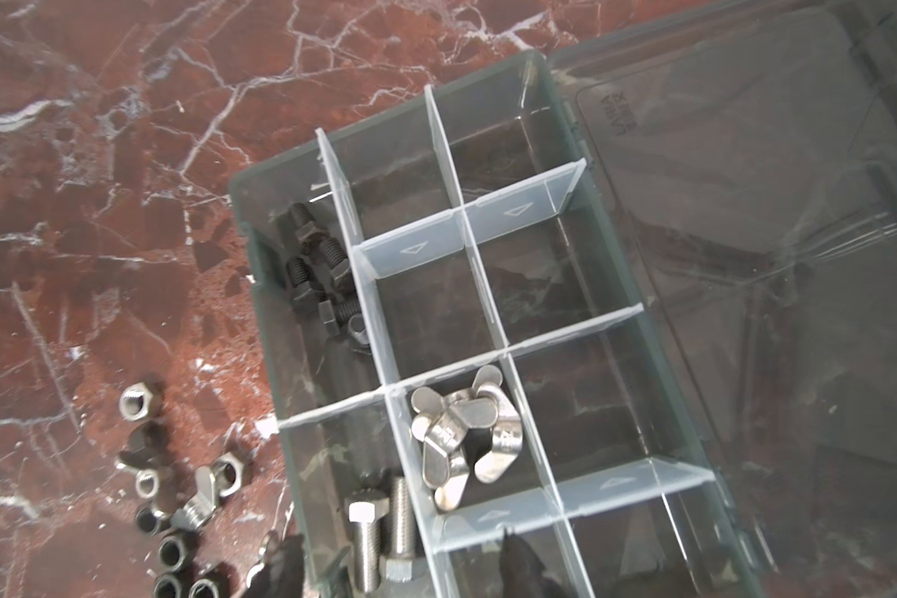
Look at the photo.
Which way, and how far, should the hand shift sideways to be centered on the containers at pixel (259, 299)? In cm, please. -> 7.7 cm to the left.
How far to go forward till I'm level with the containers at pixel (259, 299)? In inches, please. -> 5.8 in.
